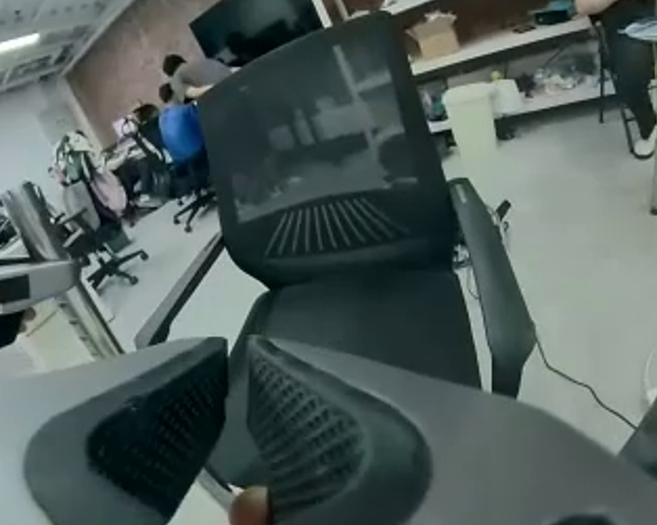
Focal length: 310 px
For this image, determine the depth of the chair seen at (360,180). Use cm. about 62 centimeters
Let me know the depth of the spot at pixel (139,155). Use cm. about 338 centimeters
What distance separates the spot at pixel (392,241) from the camera? Use cm. about 66 centimeters
What's the distance from my viewpoint to the spot at pixel (386,53)? Use cm. about 51 centimeters
How far back from the lens is the spot at pixel (199,57)? Use cm. about 288 centimeters
Is the spot at pixel (164,193) less than 180 centimeters out from the lens? Reply YES or NO. NO
